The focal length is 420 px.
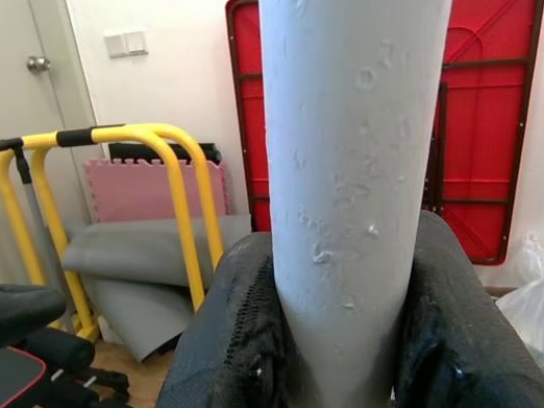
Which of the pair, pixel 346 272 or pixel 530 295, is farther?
pixel 530 295

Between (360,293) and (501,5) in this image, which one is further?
(501,5)

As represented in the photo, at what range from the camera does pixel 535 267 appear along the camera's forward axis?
1183mm

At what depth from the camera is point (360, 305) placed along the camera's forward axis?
0.063m

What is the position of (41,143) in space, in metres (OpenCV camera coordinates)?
(-0.592, -0.155, 1.098)

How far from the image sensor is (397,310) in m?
0.067

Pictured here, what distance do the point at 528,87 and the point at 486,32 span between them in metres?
0.178

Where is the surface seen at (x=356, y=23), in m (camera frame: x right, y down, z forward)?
(0.011, -0.023, 0.055)

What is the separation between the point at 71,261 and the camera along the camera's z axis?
1232 mm

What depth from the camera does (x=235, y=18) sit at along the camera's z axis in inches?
47.06

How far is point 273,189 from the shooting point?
63mm

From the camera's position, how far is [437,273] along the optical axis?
0.224 feet

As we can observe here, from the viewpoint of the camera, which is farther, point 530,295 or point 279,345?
point 530,295

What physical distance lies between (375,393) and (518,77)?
122.2 cm

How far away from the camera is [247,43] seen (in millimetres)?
1212

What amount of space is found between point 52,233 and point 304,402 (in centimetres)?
136.4

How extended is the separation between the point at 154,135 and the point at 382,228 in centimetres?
109.2

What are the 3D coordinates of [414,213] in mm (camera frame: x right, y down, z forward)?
(21, 1, 61)

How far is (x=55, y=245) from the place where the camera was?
1275mm

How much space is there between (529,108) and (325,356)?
4.177 feet

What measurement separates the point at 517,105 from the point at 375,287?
1.234 meters
